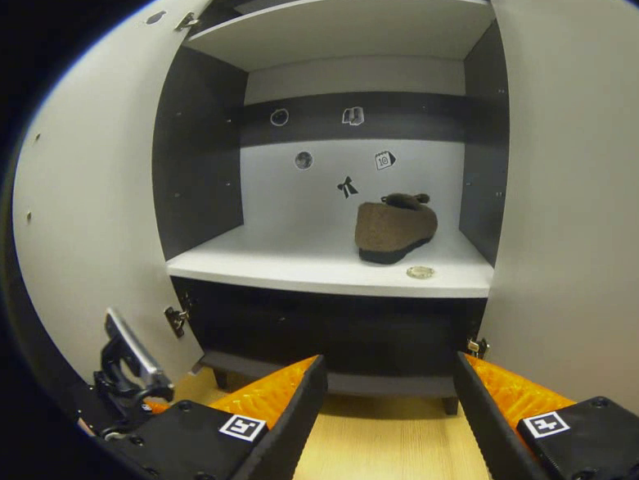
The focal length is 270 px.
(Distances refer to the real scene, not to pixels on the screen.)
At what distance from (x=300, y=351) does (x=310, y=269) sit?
200mm

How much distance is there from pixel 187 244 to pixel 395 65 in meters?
0.568

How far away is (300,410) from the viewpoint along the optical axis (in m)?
0.093

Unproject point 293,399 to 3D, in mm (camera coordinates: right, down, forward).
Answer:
(-17, 77, 95)

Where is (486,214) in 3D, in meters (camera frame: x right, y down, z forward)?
(0.238, -0.046, 0.319)

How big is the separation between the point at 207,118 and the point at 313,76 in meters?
0.246

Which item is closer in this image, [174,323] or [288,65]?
[174,323]

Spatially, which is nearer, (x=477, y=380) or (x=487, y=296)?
(x=477, y=380)

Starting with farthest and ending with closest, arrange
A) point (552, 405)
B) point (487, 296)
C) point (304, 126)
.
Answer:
1. point (304, 126)
2. point (487, 296)
3. point (552, 405)

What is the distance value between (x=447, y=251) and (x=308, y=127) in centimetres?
40.1

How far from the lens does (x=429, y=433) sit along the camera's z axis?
301 mm

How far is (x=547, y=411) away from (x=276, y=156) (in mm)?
609

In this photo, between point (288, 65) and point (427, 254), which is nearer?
point (427, 254)

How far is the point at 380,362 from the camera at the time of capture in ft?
1.244

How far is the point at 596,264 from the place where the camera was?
8.9 centimetres

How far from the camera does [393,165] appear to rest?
496mm

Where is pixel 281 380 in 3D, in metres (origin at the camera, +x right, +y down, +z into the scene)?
(-0.024, 0.078, 0.113)

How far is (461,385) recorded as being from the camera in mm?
102

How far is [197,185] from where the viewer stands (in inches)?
17.70

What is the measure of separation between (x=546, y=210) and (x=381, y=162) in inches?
15.18

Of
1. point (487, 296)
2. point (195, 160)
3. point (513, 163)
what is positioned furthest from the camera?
point (195, 160)

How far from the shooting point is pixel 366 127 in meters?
0.485

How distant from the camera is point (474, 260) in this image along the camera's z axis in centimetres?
32.3
